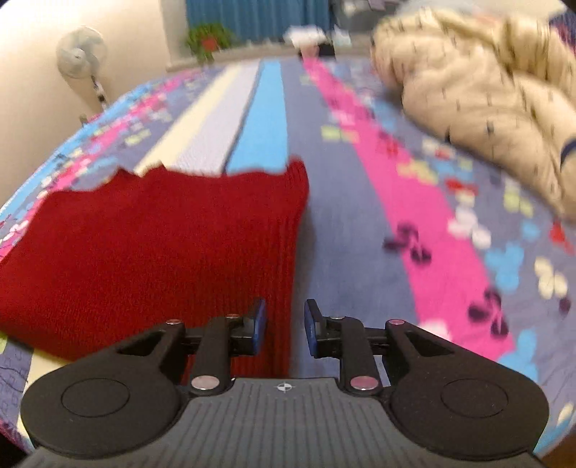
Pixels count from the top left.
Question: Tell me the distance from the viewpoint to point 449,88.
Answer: 43.5 centimeters

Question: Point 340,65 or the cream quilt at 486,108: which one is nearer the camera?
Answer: The cream quilt at 486,108

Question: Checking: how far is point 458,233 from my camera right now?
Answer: 29.9 centimeters

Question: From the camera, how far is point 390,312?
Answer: 23.3 centimeters

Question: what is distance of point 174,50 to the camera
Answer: 163.7 centimeters

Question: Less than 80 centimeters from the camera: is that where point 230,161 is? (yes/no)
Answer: Yes

